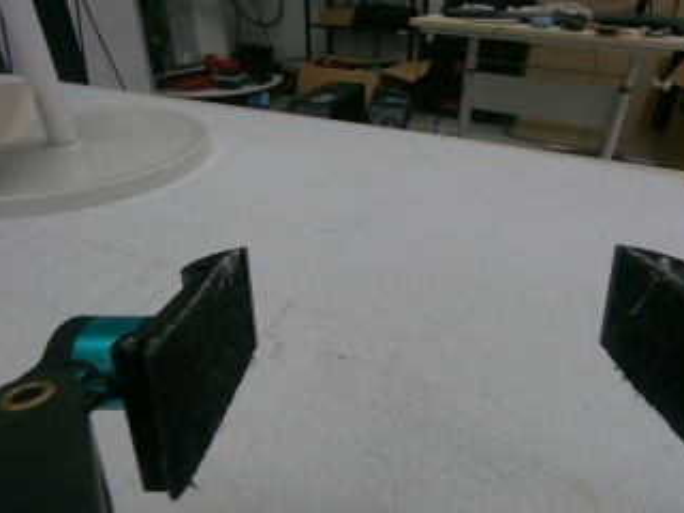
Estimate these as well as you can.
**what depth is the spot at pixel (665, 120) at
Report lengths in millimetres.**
2151

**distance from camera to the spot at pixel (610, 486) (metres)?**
0.133

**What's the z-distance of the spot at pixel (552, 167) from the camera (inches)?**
14.0

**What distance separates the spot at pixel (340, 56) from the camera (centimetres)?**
331.4

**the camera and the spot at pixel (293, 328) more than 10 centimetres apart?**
yes

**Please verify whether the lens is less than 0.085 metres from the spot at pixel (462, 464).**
no

